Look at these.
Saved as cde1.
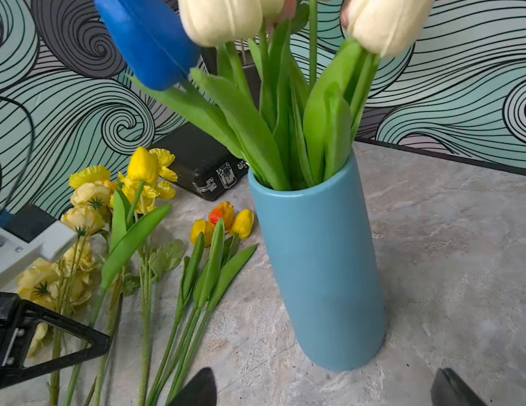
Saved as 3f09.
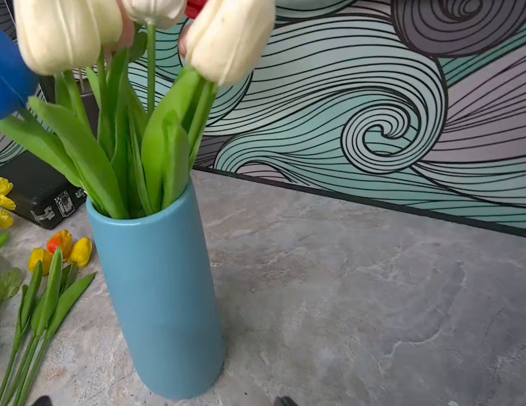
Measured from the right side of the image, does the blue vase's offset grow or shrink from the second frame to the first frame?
Shrink

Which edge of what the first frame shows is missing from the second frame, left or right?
Left

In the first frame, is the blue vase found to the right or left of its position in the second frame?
Right

